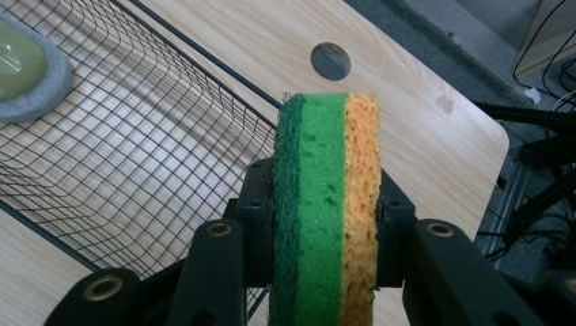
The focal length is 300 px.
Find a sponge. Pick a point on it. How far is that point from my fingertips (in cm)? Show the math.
Where the fingertips would meet: at (310, 180), depth ≈ 11.2 cm
Sponge: at (326, 156), depth ≈ 7.4 cm
Ahead = object depth - fingertip depth = 7.4 - 11.2 = -3.8 cm
Right of the fingertips ≈ 0.1 cm
Down from the fingertips ≈ -0.8 cm
Total distance = sqrt(ahead^2 + right^2 + down^2) = sqrt((-3.8)^2 + 0.1^2 + (-0.8)^2) = 3.9 cm
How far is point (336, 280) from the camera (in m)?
0.07
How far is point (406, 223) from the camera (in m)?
0.07
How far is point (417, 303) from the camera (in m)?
0.07
